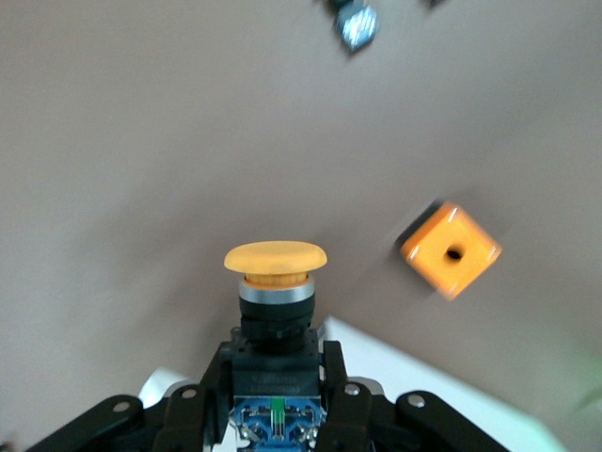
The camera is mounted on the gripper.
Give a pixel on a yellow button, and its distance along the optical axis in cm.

(275, 256), 14.2 cm

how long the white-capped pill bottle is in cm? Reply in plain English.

I'd need a view that shows the white-capped pill bottle, and this one doesn't.

